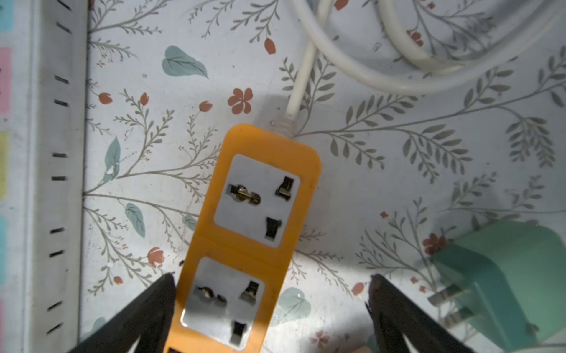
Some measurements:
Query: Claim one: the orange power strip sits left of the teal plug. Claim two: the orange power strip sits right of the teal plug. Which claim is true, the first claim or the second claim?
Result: the first claim
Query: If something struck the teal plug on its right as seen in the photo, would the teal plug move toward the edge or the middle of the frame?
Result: the middle
